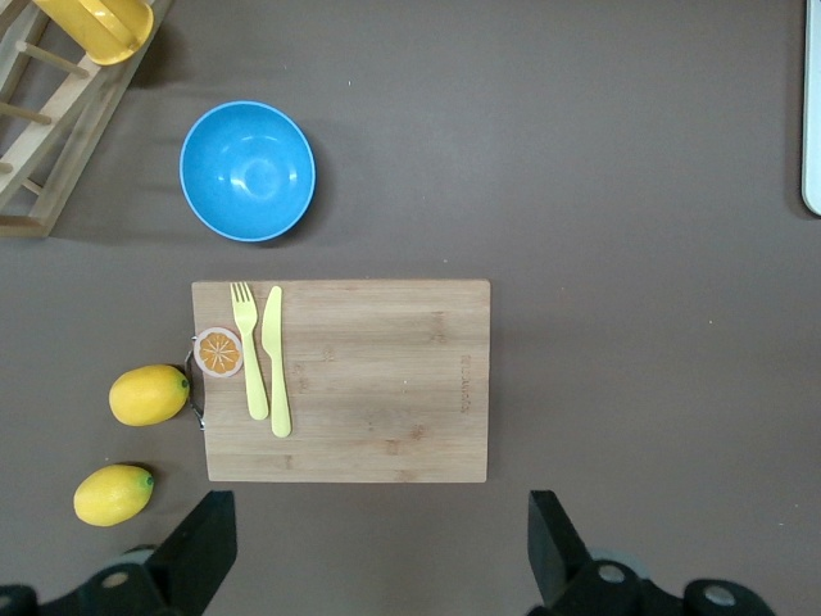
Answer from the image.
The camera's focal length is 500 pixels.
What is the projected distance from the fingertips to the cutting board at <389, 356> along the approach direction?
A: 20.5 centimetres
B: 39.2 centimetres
B
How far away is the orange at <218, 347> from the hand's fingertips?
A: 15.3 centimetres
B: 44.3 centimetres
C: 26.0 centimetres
B
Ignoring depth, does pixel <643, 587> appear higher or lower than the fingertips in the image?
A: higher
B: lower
B
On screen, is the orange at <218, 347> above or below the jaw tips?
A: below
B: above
B
